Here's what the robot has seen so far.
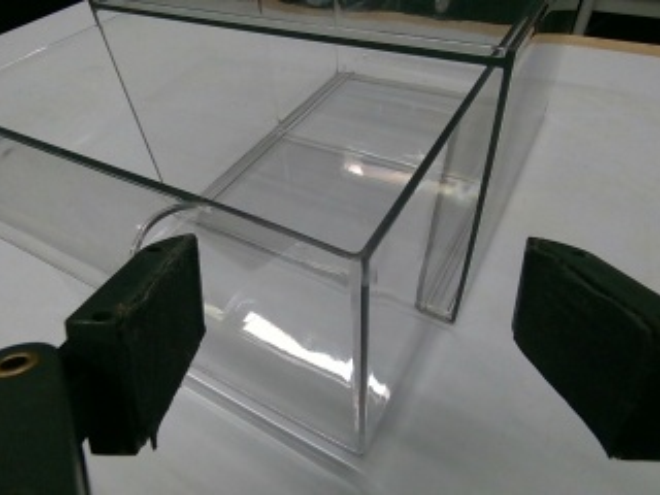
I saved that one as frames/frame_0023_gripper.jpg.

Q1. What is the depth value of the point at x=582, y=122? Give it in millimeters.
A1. 287 millimeters

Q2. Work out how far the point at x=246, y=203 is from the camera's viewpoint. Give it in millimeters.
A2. 247 millimeters

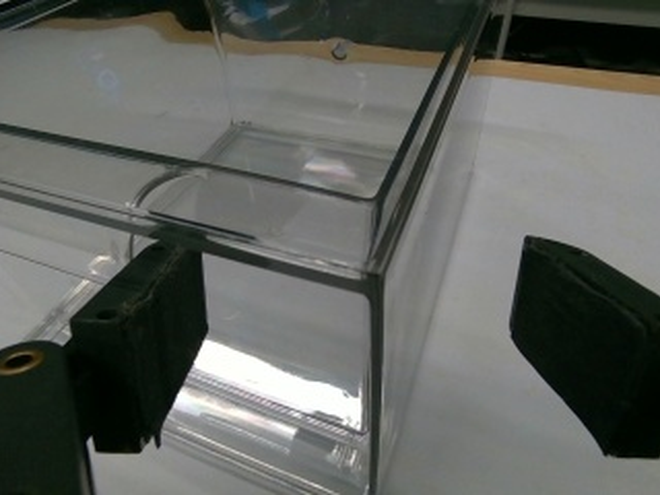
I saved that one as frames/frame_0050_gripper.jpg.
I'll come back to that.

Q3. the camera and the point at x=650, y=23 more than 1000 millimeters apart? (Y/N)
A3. Y

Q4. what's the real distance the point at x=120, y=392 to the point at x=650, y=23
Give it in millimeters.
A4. 1895 millimeters

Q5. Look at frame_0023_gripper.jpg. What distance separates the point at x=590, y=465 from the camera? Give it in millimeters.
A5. 147 millimeters

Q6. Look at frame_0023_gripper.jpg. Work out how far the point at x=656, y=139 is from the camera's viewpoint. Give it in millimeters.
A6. 271 millimeters

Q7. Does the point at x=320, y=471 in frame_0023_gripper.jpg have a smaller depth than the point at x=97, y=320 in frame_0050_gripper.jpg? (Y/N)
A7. N

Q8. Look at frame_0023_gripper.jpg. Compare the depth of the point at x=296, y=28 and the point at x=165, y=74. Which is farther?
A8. The point at x=165, y=74

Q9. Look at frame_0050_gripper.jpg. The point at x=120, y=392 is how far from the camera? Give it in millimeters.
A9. 66 millimeters

